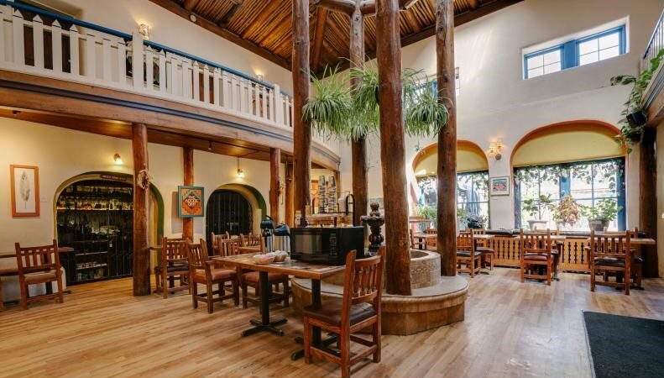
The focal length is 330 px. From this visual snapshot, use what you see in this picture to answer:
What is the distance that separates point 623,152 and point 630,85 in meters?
1.25

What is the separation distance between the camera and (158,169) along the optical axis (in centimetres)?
698

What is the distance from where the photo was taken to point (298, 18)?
4.49 m

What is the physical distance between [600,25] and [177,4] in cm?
913

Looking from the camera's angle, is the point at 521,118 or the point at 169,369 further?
the point at 521,118

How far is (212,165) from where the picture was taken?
7.99m

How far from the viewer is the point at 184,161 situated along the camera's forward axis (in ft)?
24.1

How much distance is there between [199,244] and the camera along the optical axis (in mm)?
4375

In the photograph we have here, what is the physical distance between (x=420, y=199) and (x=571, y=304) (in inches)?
194

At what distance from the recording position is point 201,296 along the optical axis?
4.50m

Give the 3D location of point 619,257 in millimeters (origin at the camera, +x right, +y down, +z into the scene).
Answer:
(4241, 1011, 4812)

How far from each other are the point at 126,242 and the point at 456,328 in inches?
255

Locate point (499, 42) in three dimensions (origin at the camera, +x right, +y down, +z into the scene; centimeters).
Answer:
(390, -340, 756)

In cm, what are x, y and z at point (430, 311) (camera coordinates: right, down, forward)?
(99, 123, 327)

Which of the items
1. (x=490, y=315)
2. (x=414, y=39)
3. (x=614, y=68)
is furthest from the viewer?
(x=414, y=39)

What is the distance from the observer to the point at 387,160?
3.22m

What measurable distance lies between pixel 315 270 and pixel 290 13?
27.0ft

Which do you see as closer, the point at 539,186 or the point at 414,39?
the point at 539,186

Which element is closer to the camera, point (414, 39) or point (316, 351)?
point (316, 351)

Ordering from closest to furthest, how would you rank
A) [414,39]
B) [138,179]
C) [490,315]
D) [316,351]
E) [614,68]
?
[316,351], [490,315], [138,179], [614,68], [414,39]

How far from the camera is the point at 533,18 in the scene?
7180 mm

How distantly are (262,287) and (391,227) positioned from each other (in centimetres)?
146

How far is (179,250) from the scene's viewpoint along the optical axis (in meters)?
5.10
